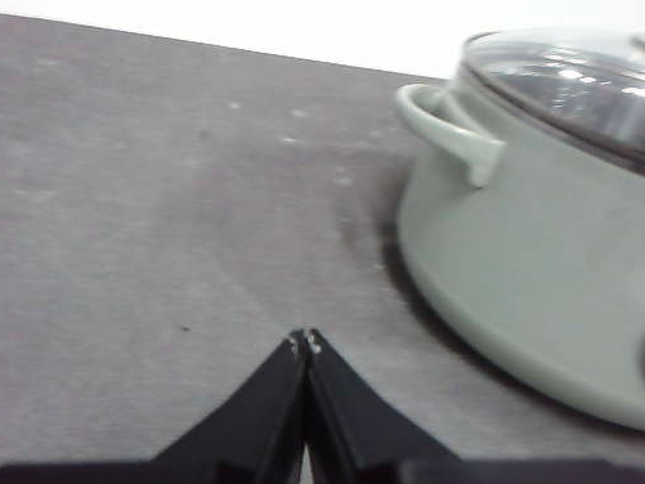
For this image, is point column 184, row 149 less than 100cm away from the camera? Yes or no?
yes
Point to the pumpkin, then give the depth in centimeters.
not in frame
Need depth of the pot seen at column 552, row 256 from the camera. (in centimeters)
26.6cm
